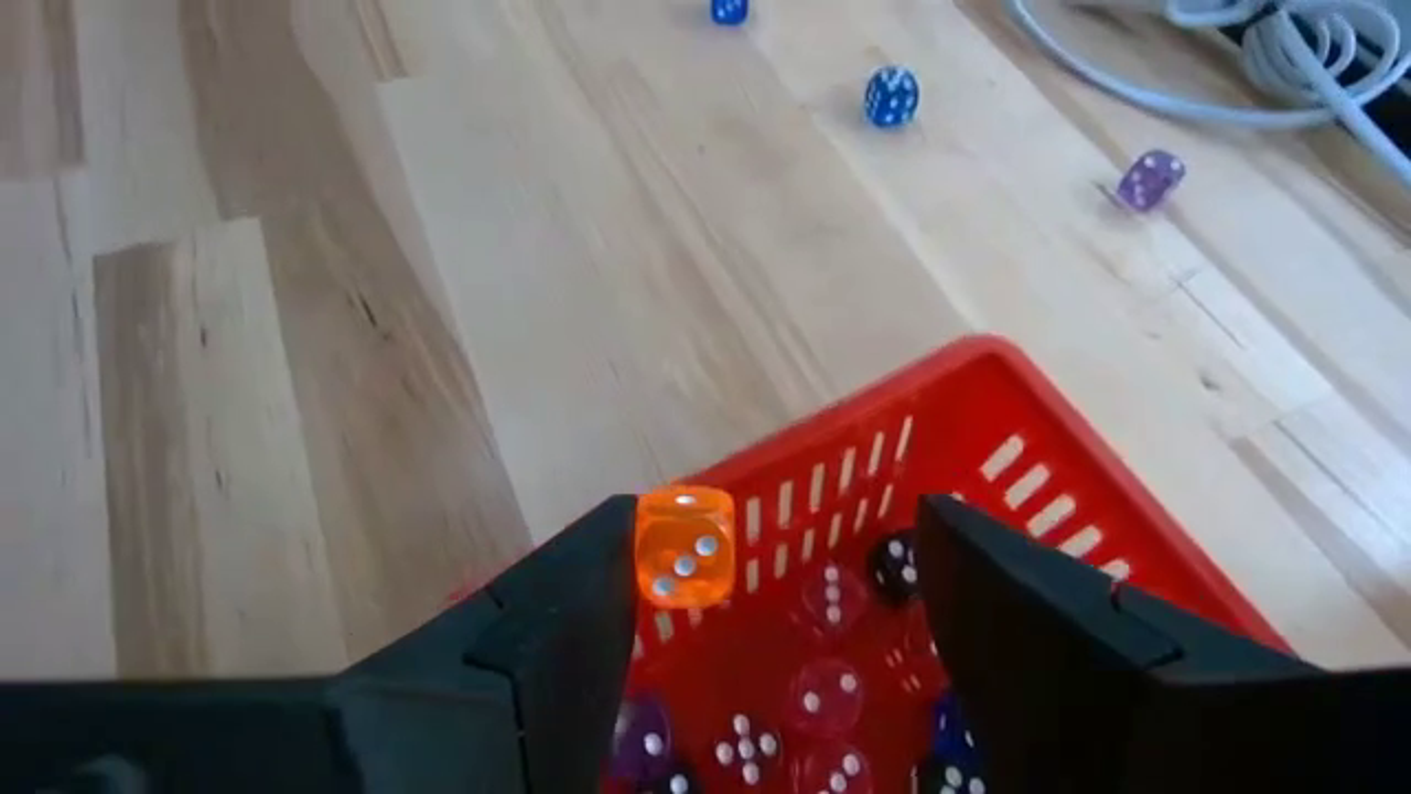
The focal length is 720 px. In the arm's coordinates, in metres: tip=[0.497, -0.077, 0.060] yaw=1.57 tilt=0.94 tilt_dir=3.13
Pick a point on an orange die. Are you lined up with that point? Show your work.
Orange die: pixel (686, 548)
Spot straight below the gripper: (765, 622)
Offset right in the picture ~ -0.016 m
Offset up in the picture ~ -0.008 m, after correcting for the viewing angle (in raw pixels, the point is above the landing spot)
Picture right, in the arm's axes = (cos(yaw), sin(yaw)) = (cos(1.57), sin(1.57)) = (0.001, 1.000)
Picture up, in the arm's axes = (-sin(yaw), cos(yaw)) = (-1.000, 0.001)
Move = offset right * picture right + offset up * picture up = -0.016 * (0.001, 1.000) + (-0.008) * (-1.000, 0.001) = (0.008, -0.016) m
Target = tip + move = (0.497, -0.077) + (0.008, -0.016) = (0.505, -0.093) m
Length of the move = sqrt(0.008**2 + (-0.016)**2) = 0.018 m
Lined up (within 0.02 m)? 0.018 < 0.02, so yes
